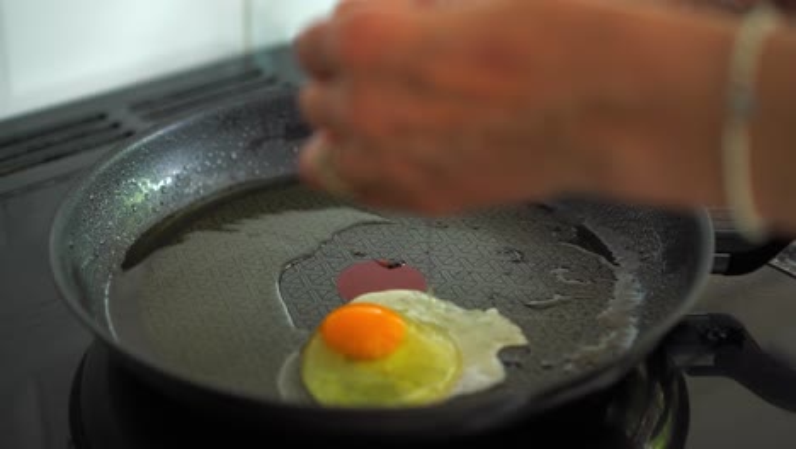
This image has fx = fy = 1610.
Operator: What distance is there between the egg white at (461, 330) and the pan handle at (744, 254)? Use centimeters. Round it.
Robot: 14 centimeters
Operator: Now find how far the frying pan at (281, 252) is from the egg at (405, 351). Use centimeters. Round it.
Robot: 11 centimeters
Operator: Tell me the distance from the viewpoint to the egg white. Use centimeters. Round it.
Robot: 68 centimeters
